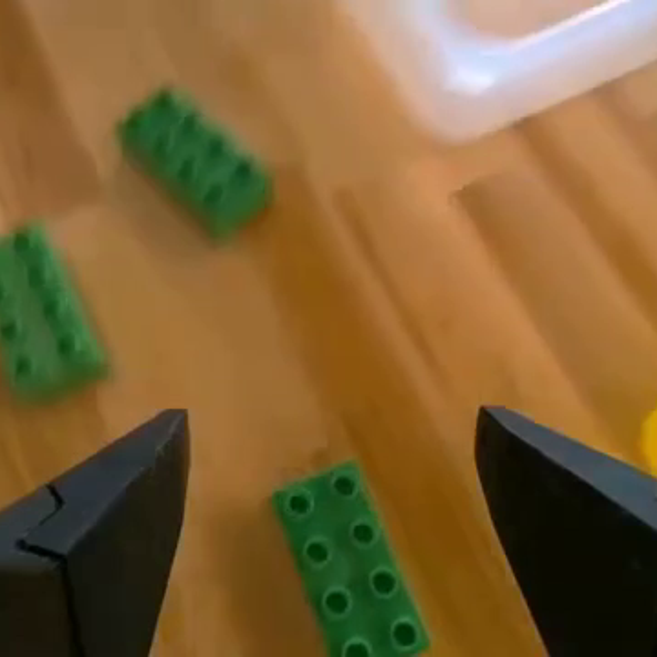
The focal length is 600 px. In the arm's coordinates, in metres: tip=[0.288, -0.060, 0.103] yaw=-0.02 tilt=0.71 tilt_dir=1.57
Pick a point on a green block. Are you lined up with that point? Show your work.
Green block: at (349, 555)
Going straight down, the gripper lands at: (319, 482)
Gap right in the image: about 0.009 m
Gap up in the image: about -0.024 m
Image right, in the arm's axes = (cos(yaw), sin(yaw)) = (cos(-0.02), sin(-0.02)) = (1.000, -0.020)
Image up, in the arm's axes = (-sin(yaw), cos(yaw)) = (0.020, 1.000)
Move = gap right * image right + gap up * image up = 0.009 * (1.000, -0.020) + (-0.024) * (0.020, 1.000) = (0.009, -0.024) m
Goal = tip + move = (0.288, -0.060) + (0.009, -0.024) = (0.297, -0.084) m
Length of the move = sqrt(0.009^2 + (-0.024)^2) = 0.026 m
Lined up (within 0.02 m)? 0.026 >= 0.02, so no
